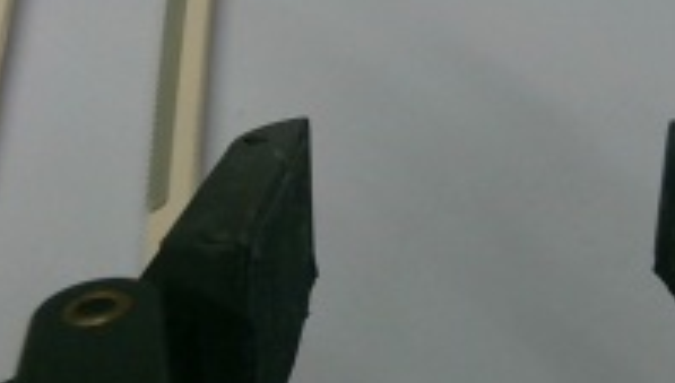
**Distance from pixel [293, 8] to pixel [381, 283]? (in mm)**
86

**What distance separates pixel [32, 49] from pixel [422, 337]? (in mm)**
138

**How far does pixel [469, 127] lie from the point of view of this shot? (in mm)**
207

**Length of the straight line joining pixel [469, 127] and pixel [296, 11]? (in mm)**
63

